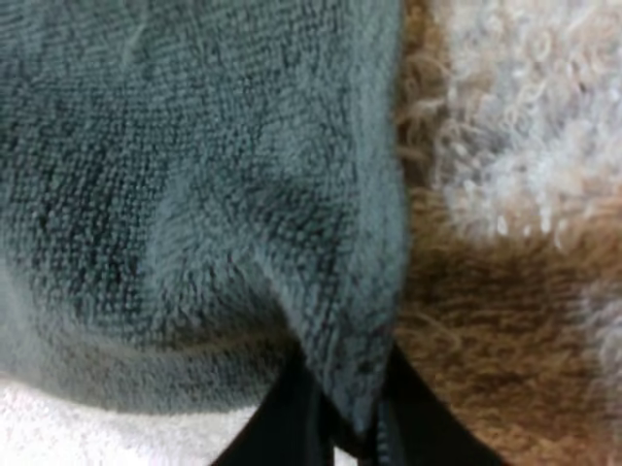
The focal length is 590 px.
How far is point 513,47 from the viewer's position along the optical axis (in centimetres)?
9.3

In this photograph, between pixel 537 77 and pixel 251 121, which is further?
pixel 251 121

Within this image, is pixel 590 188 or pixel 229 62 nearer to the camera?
pixel 590 188

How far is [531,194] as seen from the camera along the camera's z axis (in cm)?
9.9

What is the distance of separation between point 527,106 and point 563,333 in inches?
1.65

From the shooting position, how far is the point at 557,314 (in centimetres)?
10.7

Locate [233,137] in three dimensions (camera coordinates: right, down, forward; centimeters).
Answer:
(-1.9, -2.4, 13.2)

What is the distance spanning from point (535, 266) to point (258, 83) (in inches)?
2.70

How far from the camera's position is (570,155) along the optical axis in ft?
0.310

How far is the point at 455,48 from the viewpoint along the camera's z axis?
0.320 ft

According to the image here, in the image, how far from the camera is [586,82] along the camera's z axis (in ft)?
0.295

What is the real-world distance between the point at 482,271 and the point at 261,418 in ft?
0.181

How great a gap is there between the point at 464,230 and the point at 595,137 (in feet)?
0.085

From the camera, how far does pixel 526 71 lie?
0.093 meters

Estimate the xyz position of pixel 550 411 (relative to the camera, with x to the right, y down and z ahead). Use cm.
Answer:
(4.4, 3.2, 11.4)

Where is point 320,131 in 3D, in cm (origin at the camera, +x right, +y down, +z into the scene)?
(0.0, -2.2, 11.8)

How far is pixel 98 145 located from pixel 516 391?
11.0 centimetres

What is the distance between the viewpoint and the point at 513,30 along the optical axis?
0.092 metres

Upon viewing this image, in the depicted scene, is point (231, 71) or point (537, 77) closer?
point (537, 77)

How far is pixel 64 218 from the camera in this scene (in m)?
0.143

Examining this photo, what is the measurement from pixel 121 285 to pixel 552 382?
0.094 metres
